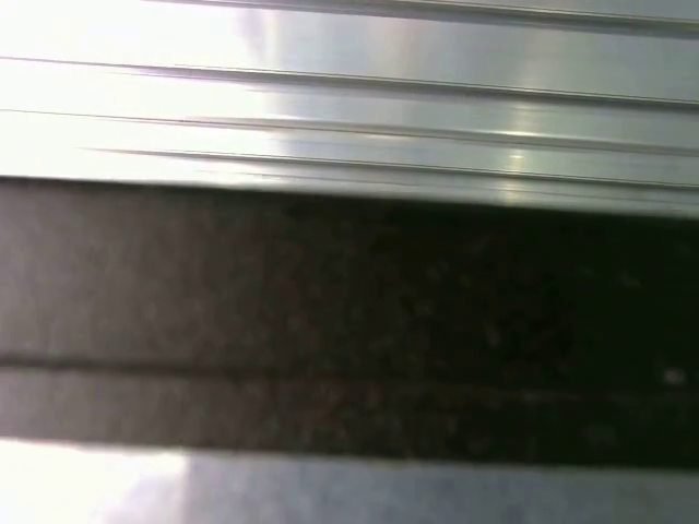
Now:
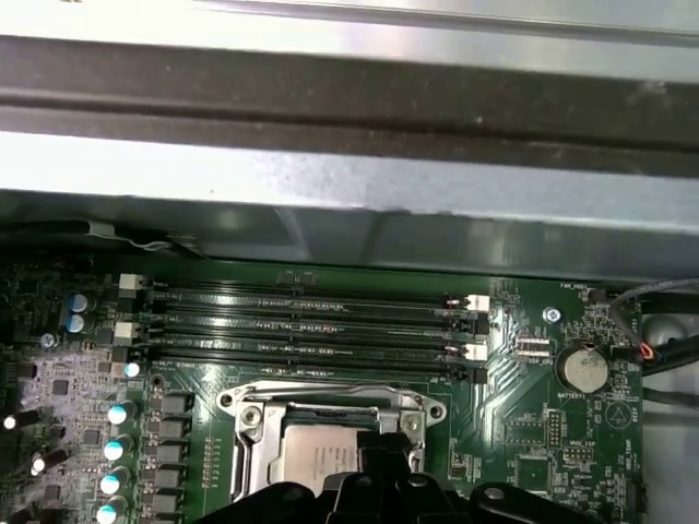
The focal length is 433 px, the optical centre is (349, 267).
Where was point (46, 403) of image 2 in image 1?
out of view
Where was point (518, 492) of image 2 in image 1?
on the gripper
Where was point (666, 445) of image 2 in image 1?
out of view
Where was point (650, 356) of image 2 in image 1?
out of view
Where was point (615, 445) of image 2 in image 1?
out of view
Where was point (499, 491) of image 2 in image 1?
on the gripper
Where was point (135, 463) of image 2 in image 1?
out of view
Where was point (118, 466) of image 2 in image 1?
out of view
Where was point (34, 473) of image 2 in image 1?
out of view
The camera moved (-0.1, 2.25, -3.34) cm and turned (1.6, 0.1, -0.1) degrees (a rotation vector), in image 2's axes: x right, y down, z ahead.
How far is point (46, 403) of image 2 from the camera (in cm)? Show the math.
In image 1: out of view, so can't triangulate
Depth by eye ≈ 19.1 cm
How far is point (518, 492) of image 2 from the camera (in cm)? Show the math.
In image 1: it moves with the camera, so can't triangulate
Depth by eye ≈ 10.3 cm
